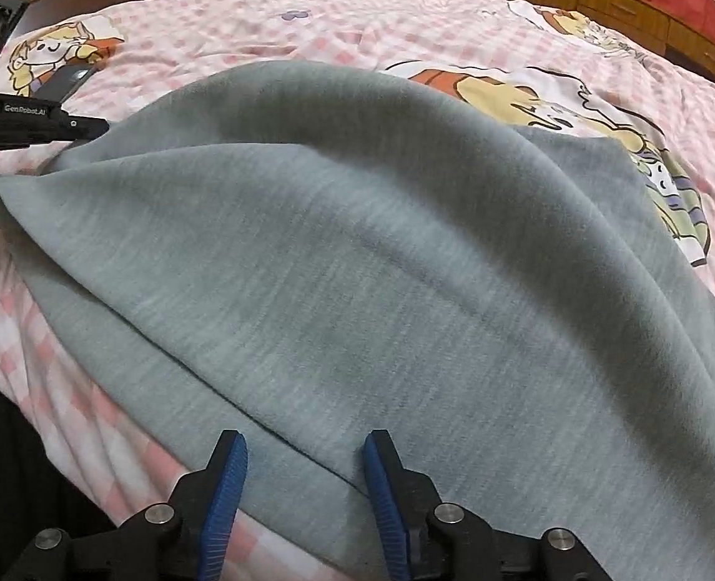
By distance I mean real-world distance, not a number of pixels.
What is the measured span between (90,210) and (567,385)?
232mm

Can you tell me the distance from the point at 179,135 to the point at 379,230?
0.133 meters

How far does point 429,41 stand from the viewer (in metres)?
0.405

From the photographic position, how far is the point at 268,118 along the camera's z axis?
0.168 meters

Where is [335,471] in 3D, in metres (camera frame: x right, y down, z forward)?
(-0.006, 0.055, 0.108)

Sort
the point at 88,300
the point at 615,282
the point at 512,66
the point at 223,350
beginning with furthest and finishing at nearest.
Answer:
1. the point at 512,66
2. the point at 88,300
3. the point at 223,350
4. the point at 615,282

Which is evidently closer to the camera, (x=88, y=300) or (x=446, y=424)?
(x=446, y=424)

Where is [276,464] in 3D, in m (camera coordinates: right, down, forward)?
(-0.025, 0.055, 0.110)

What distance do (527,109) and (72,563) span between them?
0.326m

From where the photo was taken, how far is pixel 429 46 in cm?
40.1

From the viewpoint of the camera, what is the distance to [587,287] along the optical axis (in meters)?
0.111

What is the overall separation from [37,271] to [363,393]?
0.203m

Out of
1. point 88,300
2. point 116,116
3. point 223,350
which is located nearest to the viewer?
point 223,350

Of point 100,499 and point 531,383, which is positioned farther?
point 100,499

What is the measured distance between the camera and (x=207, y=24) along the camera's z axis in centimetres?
48.0

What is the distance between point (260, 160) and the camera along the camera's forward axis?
15.8 centimetres

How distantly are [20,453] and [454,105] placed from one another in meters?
0.311

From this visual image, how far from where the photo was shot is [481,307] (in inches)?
4.91

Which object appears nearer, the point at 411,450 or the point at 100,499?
the point at 411,450

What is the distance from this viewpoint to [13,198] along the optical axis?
167 mm

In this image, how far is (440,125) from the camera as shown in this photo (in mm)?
135

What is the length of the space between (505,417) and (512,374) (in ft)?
0.046

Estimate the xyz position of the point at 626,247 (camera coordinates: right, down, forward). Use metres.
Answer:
(0.091, -0.018, 0.107)
